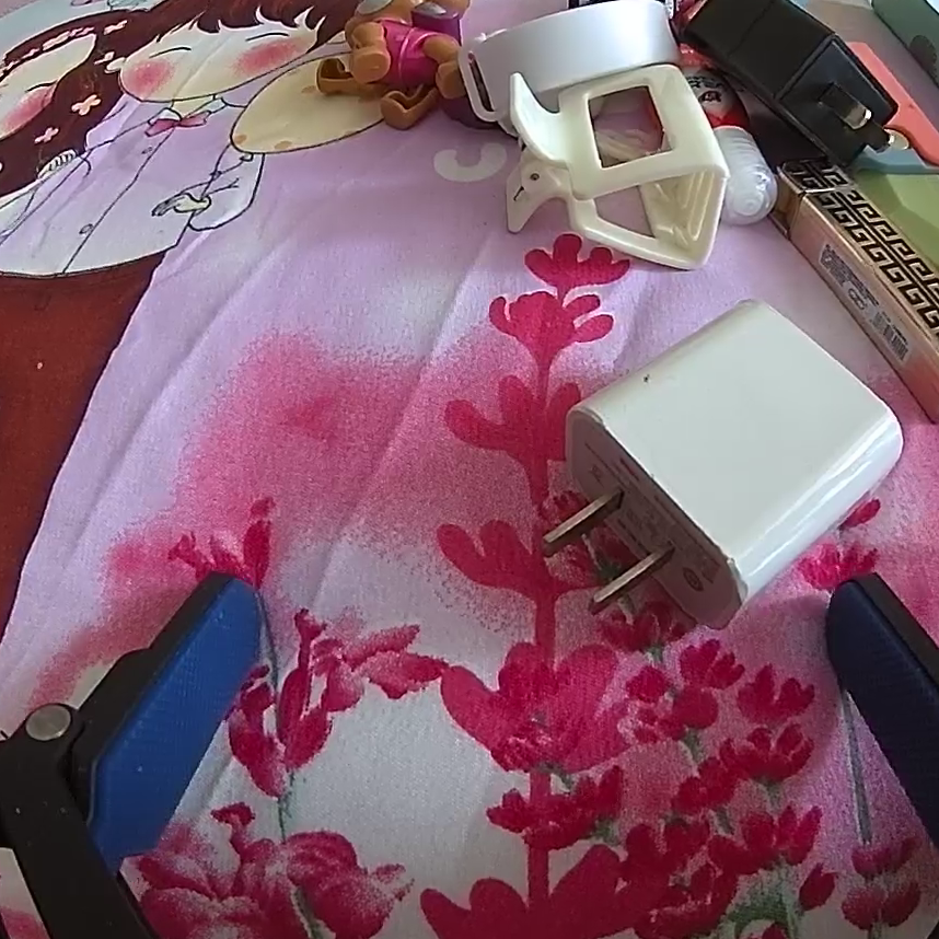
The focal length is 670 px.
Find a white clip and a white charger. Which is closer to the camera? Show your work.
White clip: pixel (679, 180), depth ≈ 14.1 cm
White charger: pixel (720, 456), depth ≈ 9.7 cm
Compare the depths: 9.7 < 14.1
Closer: white charger
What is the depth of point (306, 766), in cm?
8.9
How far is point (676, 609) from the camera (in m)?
0.106
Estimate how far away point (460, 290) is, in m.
0.147
